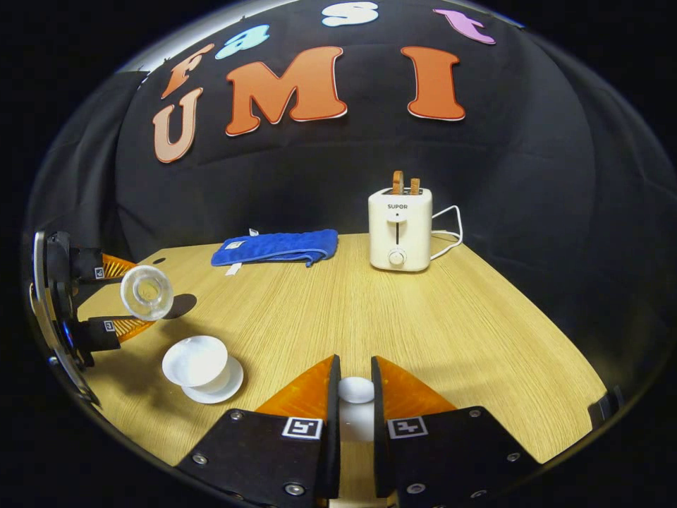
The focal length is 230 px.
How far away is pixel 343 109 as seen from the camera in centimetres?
48.4

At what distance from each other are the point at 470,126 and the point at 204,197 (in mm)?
881

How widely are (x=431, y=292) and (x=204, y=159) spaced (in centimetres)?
79.8

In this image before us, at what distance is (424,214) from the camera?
382 millimetres

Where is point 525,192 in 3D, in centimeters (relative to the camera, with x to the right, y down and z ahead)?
(49.6, -19.3, 42.5)

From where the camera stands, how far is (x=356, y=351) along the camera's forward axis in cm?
25.3

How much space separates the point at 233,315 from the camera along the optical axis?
34.8 centimetres

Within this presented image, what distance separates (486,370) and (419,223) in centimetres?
29.9

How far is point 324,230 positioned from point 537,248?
64.4cm

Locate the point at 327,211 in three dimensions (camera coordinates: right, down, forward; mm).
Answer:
(-34, -146, 668)

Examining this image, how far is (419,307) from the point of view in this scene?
0.321 metres

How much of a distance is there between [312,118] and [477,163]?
48.2cm

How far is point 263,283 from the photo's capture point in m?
0.457

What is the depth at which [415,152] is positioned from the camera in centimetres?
52.8

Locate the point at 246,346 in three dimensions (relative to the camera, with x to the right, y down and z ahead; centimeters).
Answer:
(-13.0, 14.4, 27.0)

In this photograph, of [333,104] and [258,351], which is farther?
[333,104]

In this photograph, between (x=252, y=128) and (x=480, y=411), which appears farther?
(x=252, y=128)

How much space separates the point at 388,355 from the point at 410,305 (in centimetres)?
11.6

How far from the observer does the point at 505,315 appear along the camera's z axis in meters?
0.258

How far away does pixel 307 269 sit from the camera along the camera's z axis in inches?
20.01

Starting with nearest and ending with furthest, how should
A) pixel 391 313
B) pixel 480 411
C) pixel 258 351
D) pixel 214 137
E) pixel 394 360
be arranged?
pixel 480 411
pixel 394 360
pixel 258 351
pixel 391 313
pixel 214 137

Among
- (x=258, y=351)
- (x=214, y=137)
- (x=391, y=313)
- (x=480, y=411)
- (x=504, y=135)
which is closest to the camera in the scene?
(x=480, y=411)

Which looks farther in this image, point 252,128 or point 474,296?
point 252,128
